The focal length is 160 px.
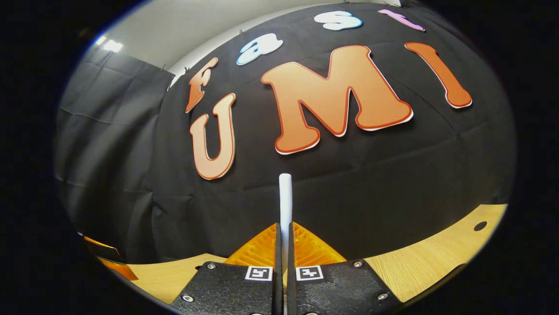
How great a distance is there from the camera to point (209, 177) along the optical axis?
50.4cm

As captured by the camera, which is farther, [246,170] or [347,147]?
[246,170]

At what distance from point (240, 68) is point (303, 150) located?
0.462 m

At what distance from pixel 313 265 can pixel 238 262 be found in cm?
4.6

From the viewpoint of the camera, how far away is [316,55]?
0.370 m

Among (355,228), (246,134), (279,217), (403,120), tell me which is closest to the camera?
(403,120)

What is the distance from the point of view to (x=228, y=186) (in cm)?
46.0

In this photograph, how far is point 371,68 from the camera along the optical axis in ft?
0.956

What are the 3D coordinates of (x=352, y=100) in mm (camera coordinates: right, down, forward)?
(169, -150, 313)

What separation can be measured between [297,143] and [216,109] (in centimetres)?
35.9

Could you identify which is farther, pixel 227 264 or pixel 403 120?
pixel 403 120

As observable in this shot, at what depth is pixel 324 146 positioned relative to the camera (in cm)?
34.1

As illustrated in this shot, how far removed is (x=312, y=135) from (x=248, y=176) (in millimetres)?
213

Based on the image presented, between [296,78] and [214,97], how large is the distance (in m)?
0.355

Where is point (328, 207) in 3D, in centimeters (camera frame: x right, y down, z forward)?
(11.2, 13.0, 32.8)

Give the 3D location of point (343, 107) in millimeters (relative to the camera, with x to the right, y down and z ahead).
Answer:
(146, -129, 320)

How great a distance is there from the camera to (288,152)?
37.5cm

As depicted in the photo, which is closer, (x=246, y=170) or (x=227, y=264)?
(x=227, y=264)

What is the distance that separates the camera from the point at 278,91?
15.88 inches

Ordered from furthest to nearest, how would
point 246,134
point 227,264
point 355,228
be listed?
point 246,134 → point 355,228 → point 227,264

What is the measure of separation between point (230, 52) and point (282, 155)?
68.4cm

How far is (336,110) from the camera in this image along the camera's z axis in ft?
1.075

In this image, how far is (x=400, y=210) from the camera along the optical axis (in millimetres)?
257
